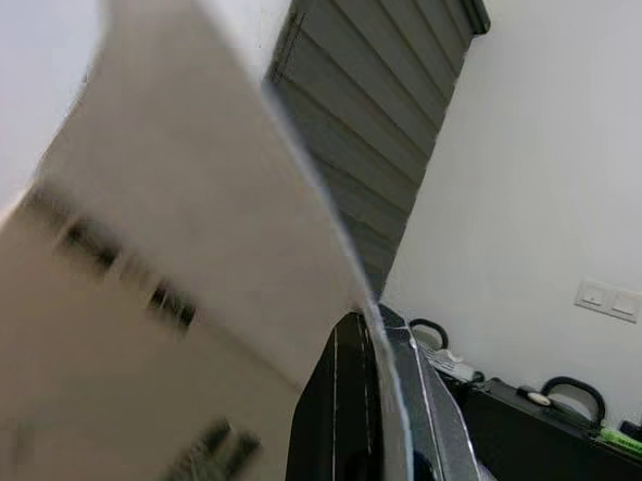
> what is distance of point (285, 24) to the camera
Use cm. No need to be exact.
94cm
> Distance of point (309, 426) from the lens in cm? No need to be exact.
7cm
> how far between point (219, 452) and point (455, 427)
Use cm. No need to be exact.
9cm
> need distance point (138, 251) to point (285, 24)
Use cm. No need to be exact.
92cm
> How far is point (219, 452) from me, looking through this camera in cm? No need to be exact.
13cm
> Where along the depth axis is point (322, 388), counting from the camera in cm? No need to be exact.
7cm
